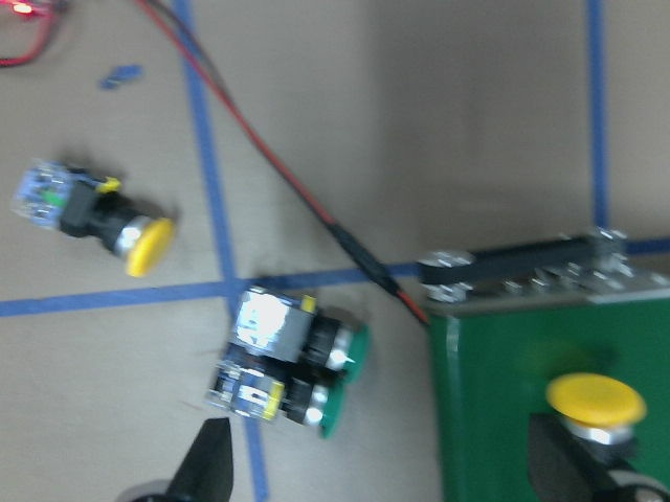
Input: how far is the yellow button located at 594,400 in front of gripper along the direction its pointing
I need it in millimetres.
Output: 70 mm
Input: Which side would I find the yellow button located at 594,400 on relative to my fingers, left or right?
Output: right
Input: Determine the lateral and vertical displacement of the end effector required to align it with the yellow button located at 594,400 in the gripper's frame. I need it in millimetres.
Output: 111 mm to the right; 21 mm down
